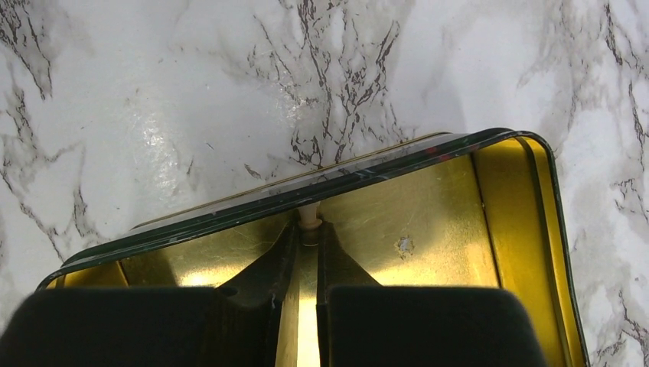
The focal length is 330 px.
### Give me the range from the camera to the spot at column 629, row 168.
17.5 centimetres

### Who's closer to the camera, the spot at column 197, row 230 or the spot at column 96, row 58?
the spot at column 197, row 230

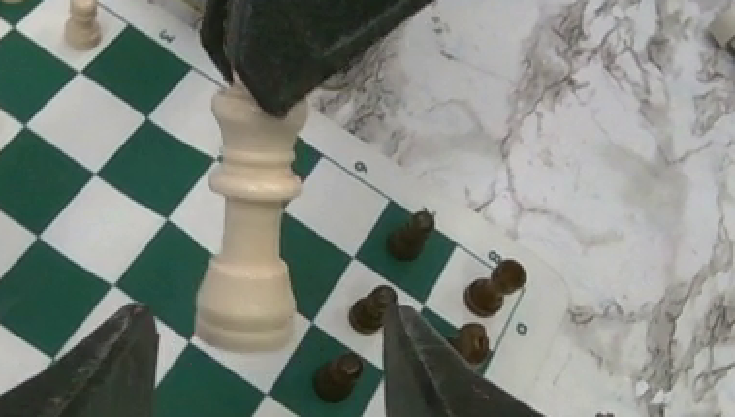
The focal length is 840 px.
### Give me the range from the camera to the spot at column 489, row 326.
37.7 centimetres

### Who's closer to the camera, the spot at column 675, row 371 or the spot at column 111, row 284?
the spot at column 111, row 284

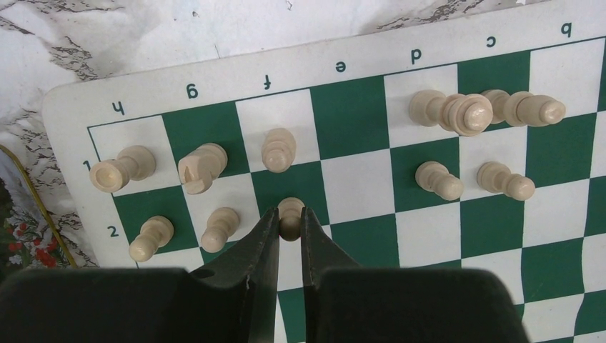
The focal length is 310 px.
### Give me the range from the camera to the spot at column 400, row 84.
15.4 centimetres

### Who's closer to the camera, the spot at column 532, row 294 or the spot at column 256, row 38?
the spot at column 256, row 38

